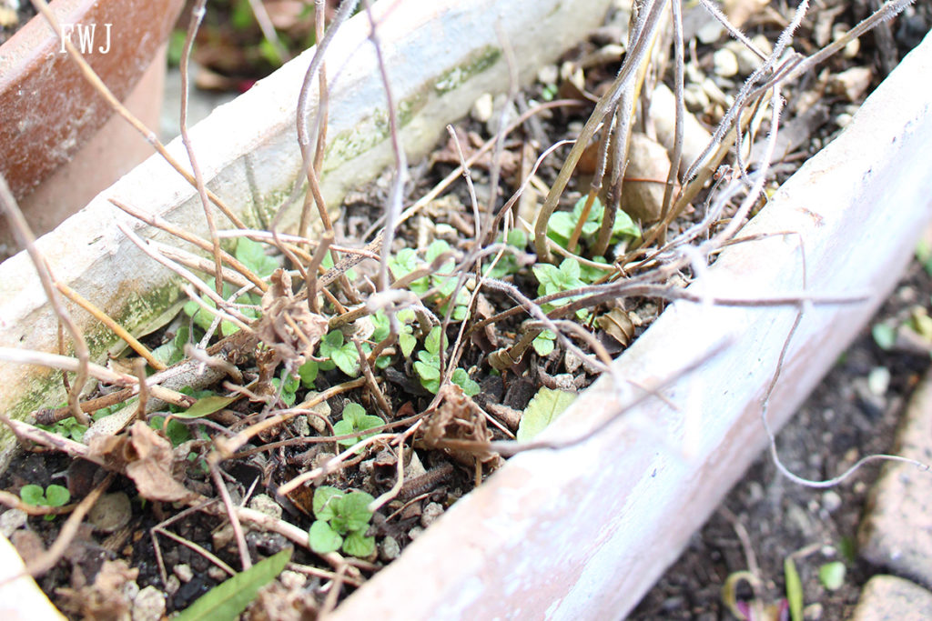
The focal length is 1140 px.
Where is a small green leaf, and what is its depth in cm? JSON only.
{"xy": [206, 405], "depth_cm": 44.6}
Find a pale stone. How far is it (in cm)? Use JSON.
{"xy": [648, 169], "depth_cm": 52.7}
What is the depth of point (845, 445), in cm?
68.4
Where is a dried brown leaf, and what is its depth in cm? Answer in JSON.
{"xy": [288, 323], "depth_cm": 40.5}
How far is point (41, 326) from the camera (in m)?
0.437
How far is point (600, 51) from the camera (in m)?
0.583
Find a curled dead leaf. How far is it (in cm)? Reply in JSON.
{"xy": [153, 465], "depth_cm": 40.9}
